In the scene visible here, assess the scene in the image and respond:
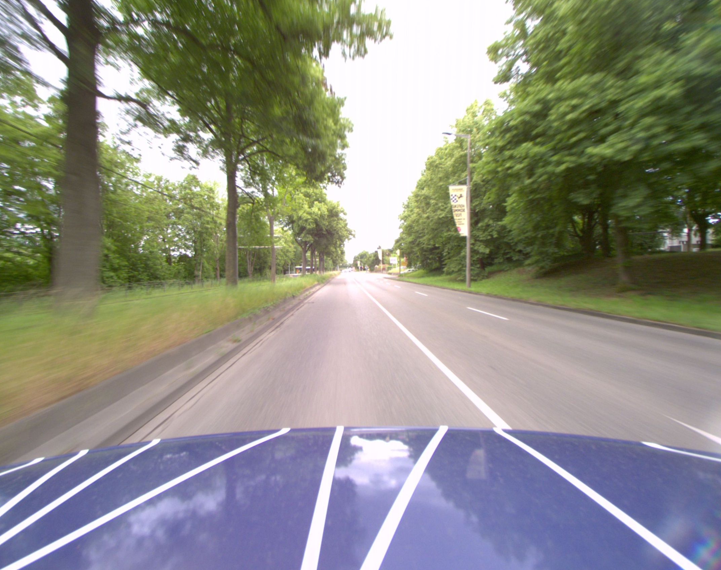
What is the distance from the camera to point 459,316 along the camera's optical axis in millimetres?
11044

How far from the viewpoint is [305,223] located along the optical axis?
30929mm

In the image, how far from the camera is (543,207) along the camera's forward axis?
1619 cm

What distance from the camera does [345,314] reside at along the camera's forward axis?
1209 cm

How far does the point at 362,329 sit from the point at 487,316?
16.1 feet

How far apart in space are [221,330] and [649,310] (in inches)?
507

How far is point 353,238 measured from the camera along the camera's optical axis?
34415mm

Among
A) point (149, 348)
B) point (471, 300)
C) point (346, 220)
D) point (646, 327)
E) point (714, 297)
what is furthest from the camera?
point (346, 220)

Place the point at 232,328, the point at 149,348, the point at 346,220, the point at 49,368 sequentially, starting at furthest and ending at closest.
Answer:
1. the point at 346,220
2. the point at 232,328
3. the point at 149,348
4. the point at 49,368

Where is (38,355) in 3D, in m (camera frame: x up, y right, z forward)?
(-0.68, -3.11, 2.78)

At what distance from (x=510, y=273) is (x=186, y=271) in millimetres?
35273

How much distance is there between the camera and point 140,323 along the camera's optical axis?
4.74 meters

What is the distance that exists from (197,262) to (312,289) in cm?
2001

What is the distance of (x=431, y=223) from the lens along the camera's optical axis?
28.7 metres

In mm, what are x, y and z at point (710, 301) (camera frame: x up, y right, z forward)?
(-498, 11053, 10552)

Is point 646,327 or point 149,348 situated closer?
point 149,348

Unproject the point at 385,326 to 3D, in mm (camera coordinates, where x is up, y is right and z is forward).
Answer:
(-1252, 710, 9495)

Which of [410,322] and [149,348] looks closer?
[149,348]

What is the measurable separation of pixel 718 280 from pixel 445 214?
56.4 ft

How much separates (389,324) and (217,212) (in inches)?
1536

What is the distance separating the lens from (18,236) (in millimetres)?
15121

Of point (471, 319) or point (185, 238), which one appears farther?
point (185, 238)

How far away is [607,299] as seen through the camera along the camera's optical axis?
13.1m
